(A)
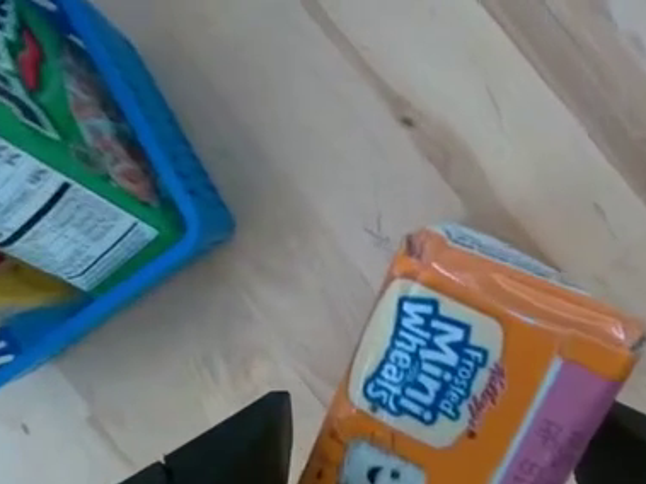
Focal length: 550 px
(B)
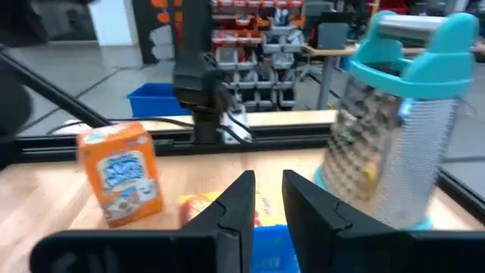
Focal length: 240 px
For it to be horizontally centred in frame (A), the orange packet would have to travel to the left.
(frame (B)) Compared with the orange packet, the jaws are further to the right in the image.
